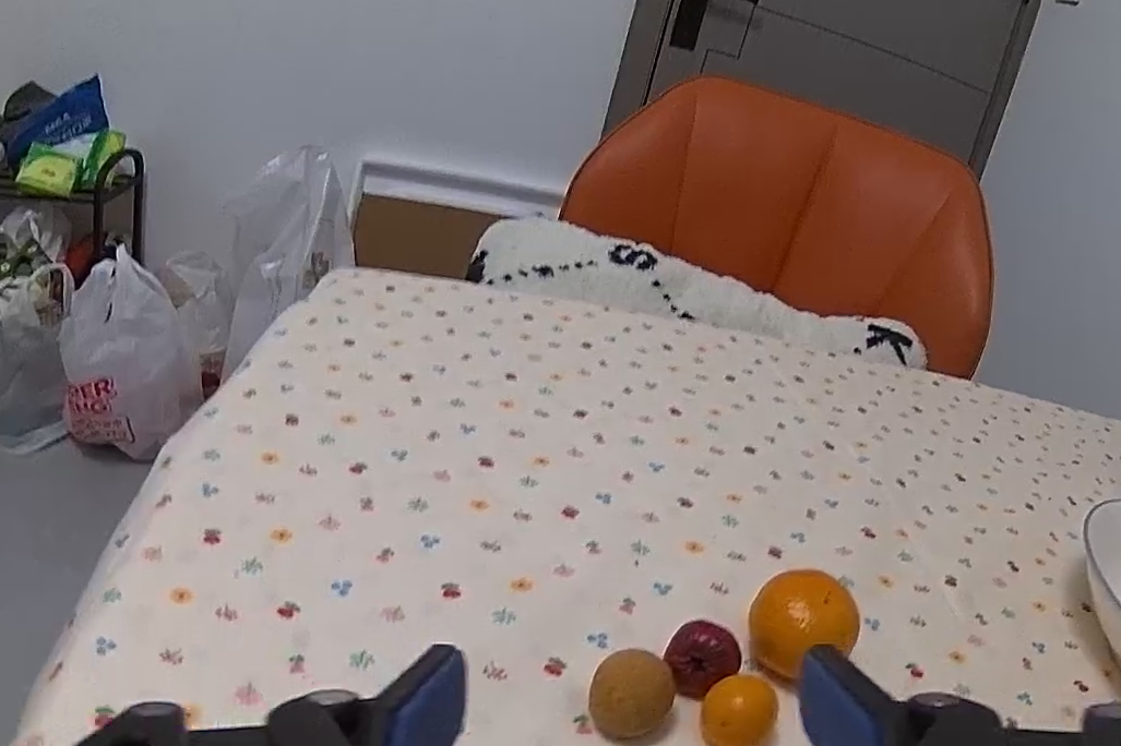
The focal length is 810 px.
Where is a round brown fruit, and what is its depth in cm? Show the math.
Pixel: (632, 695)
Edges: (628, 742), (635, 649)
Span in the image = sqrt((635 - 628)^2 + (742 - 649)^2) = 93 px
Actual span: about 2.8 cm
Distance from the camera = focal length * actual span / span in the image = 810 * 2.8 / 93 = 24.4 cm
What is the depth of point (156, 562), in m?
0.24
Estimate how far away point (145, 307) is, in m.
1.19
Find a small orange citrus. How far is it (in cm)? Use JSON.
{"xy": [739, 713], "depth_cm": 23.4}
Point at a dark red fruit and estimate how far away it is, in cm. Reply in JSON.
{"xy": [703, 657], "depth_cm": 25.2}
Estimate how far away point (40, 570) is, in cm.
107.0
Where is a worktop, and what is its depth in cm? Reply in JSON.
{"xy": [537, 438], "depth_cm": 37.3}
